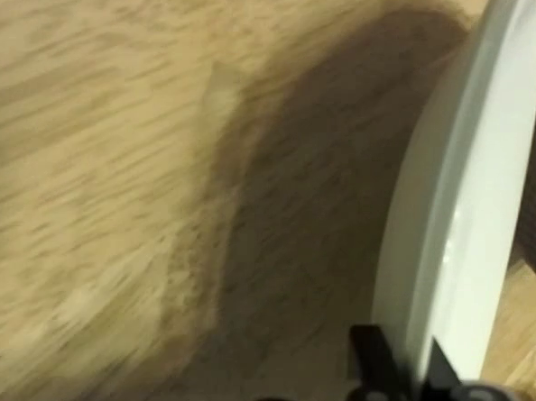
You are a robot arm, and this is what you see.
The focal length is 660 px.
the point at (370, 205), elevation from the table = 0.0 centimeters
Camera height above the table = 12.9 centimeters
